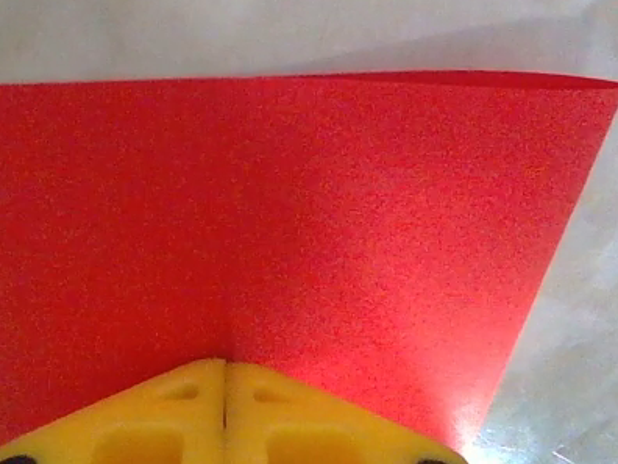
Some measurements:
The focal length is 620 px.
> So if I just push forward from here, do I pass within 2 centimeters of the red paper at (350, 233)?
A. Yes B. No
B.
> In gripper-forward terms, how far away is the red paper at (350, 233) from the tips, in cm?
0.6 centimeters
